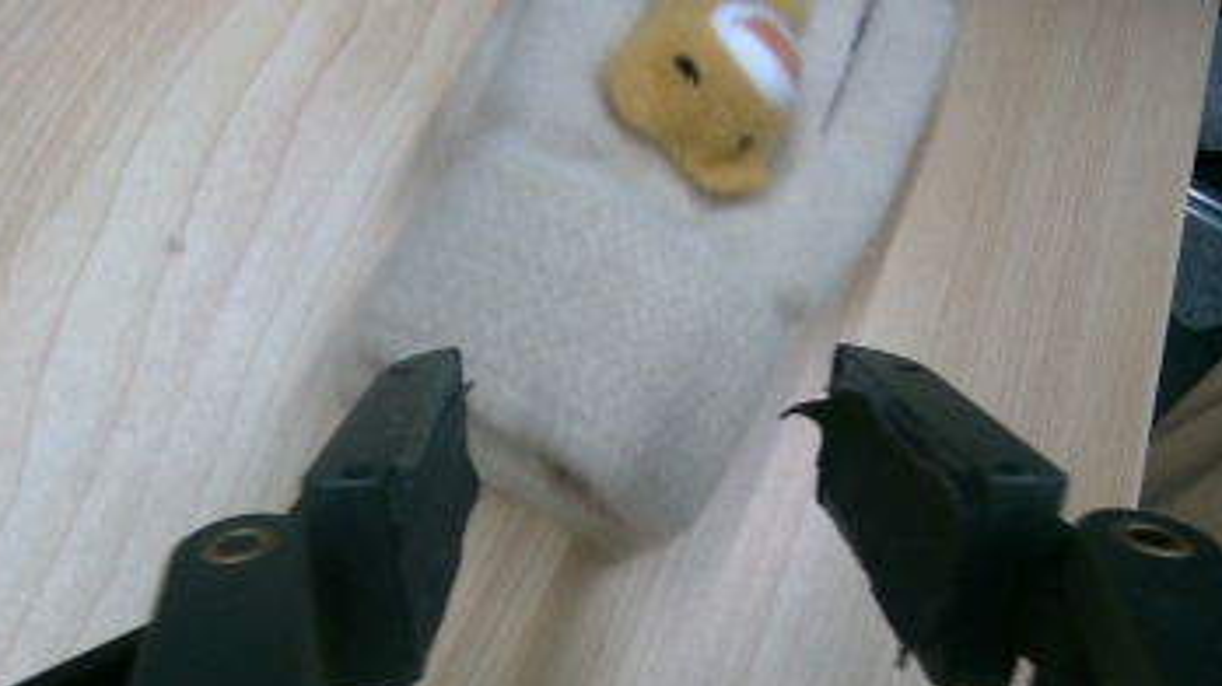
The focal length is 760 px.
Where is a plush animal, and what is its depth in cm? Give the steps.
Location: (705, 61)
Edges: (611, 98), (793, 98)
Span in pixels = 793 - 611 = 182 px
Physical span ~ 3.5 cm
Distance = focal length * physical span / span in pixels = 760 * 3.5 / 182 = 14.6 cm
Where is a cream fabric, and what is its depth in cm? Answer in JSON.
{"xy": [614, 288], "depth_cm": 13.8}
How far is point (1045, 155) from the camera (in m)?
0.216
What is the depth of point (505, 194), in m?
0.141
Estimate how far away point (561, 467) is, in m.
0.136
